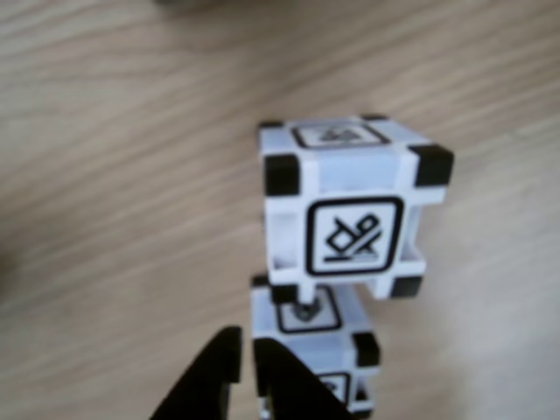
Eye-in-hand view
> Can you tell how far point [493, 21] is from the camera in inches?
around 3.9 inches
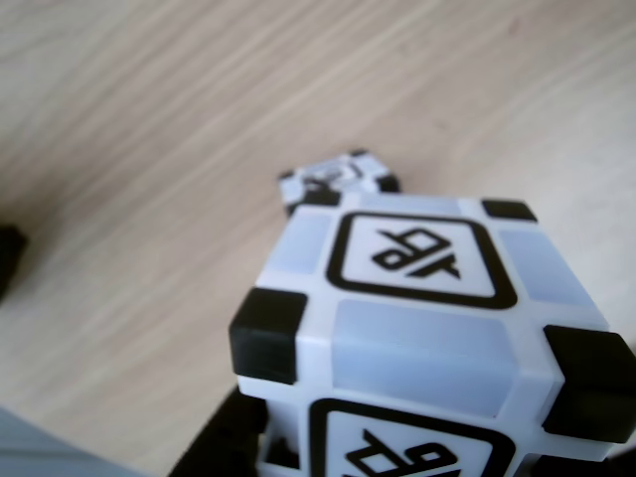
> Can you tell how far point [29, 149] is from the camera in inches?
around 6.0 inches
